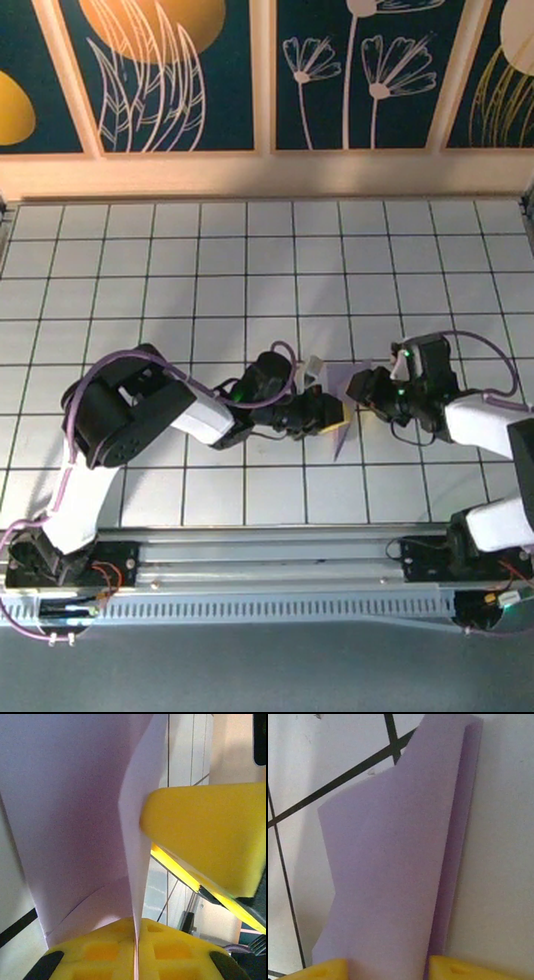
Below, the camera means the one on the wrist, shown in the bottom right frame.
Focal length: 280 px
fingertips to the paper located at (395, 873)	3.3 cm
